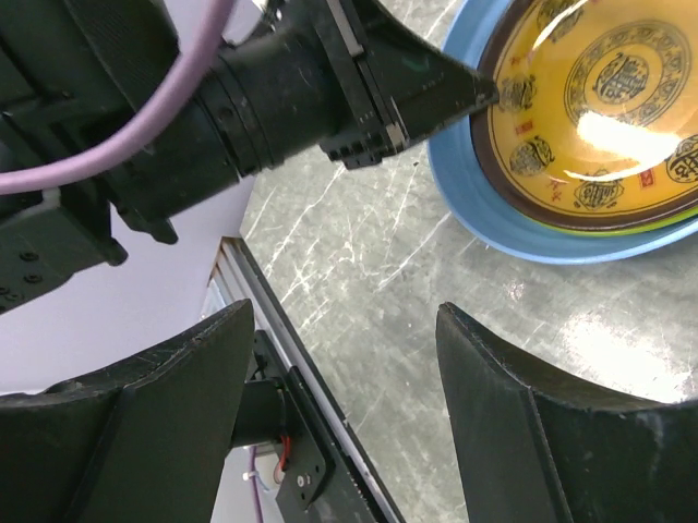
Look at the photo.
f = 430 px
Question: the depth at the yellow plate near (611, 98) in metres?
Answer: 0.211

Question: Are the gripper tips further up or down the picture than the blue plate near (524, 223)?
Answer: down

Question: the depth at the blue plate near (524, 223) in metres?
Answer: 0.245

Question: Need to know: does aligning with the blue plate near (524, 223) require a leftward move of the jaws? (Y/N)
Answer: N

